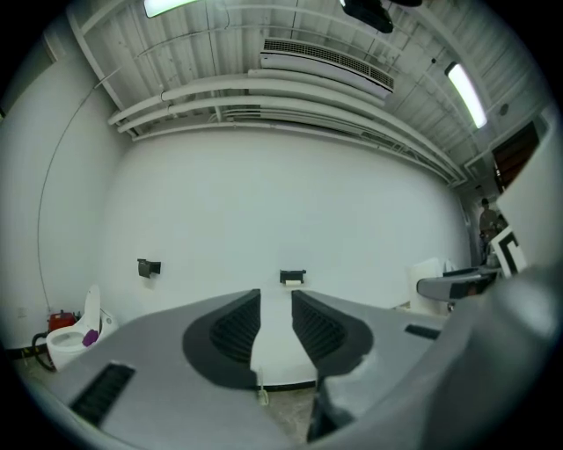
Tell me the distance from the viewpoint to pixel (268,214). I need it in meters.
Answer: 1.015 m
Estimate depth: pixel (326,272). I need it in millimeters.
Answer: 957 mm
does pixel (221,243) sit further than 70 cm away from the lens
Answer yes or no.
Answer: Yes
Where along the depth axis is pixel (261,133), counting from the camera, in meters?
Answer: 1.237 m
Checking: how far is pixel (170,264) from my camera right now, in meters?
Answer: 0.817 m
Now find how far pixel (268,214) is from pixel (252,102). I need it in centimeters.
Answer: 104.8 cm
